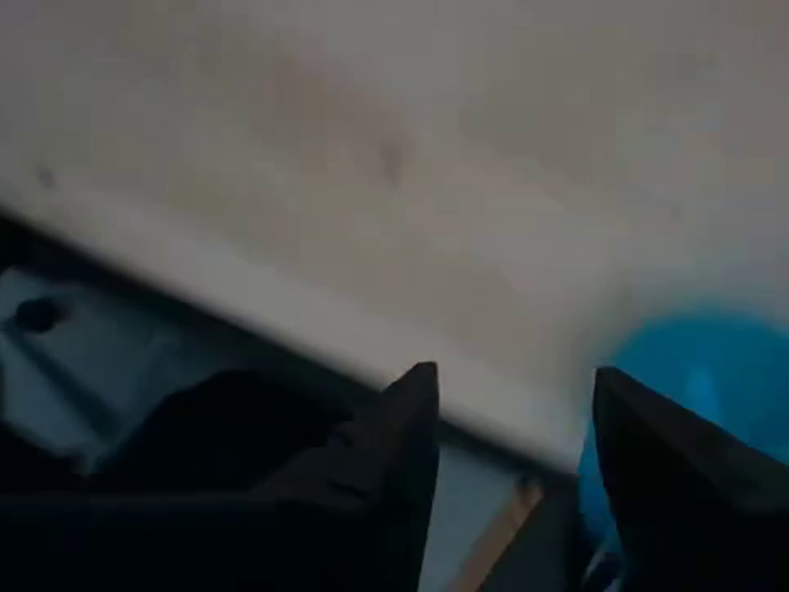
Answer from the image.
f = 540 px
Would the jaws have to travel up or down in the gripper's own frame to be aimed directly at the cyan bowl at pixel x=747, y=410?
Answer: Down
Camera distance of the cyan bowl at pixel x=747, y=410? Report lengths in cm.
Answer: 22.3 centimeters
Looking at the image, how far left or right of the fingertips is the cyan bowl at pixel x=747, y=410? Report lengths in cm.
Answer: Right: 10.9 centimeters
